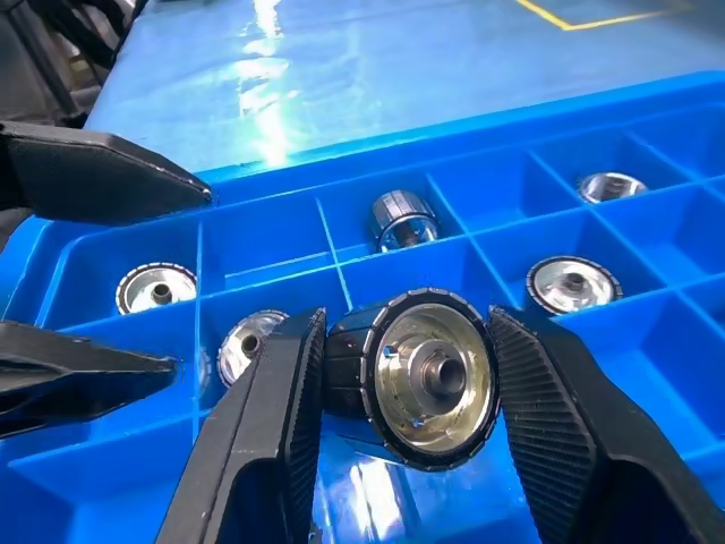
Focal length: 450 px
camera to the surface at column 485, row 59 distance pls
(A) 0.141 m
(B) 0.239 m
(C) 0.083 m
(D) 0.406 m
(D)

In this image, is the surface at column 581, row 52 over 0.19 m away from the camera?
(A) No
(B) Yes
(B)

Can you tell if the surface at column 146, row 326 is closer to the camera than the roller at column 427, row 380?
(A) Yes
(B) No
(B)

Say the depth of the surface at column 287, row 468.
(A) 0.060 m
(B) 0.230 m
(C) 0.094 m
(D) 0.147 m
(A)

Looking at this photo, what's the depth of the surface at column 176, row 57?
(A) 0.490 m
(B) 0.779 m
(A)

